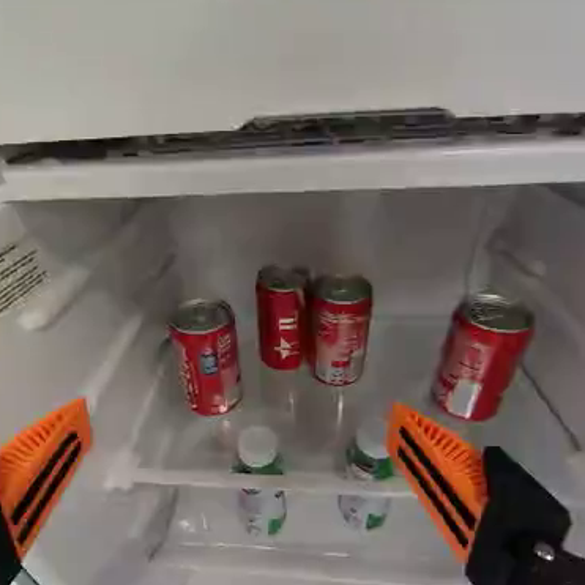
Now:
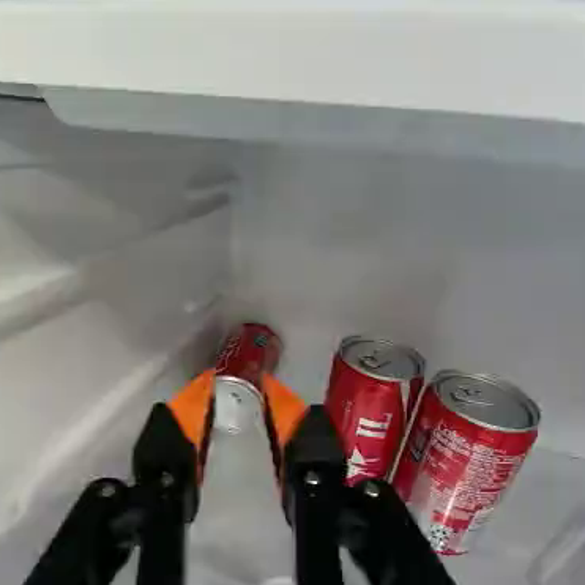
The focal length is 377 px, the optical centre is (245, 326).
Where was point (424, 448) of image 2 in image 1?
[316, 326]
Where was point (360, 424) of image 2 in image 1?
[280, 323]
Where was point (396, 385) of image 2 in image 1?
[294, 293]
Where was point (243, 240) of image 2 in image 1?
[178, 211]
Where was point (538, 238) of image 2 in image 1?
hidden
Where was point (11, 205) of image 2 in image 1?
[50, 240]
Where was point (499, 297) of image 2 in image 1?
[364, 217]
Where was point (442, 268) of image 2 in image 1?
[324, 205]
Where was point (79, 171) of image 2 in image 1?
[73, 207]
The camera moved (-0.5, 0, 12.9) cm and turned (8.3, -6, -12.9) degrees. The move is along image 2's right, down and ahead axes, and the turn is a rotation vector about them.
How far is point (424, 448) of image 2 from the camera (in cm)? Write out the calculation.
Same point in image 1: (316, 326)
Lens distortion: small
Without the rotation = (316, 326) rotated by (-8.3, 6, 12.9) degrees = (351, 402)
Parallax in x = 351 − 424 = -73 px
Pixels from centre = 351 − 245 = 106 px
Depth = (focal length × move right − pixels from centre × move ahead) ÷ parallax = (377 × (-0.5) − 106 × 12.9) ÷ (-73) = (-188.5 − 1367.4) ÷ (-73) = -1555.9 ÷ (-73) = 21.3 cm
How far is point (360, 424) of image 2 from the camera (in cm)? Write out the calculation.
Same point in image 1: (280, 323)
Lens distortion: small
Without the rotation = (280, 323) rotated by (-8.3, 6, 12.9) degrees = (314, 391)
Parallax in x = 314 − 360 = -46 px
Pixels from centre = 314 − 245 = 69 px
Depth = (focal length × move right − pixels from centre × move ahead) ÷ parallax = (377 × (-0.5) − 69 × 12.9) ÷ (-46) = (-188.5 − 890.1) ÷ (-46) = -1078.6 ÷ (-46) = 23.4 cm
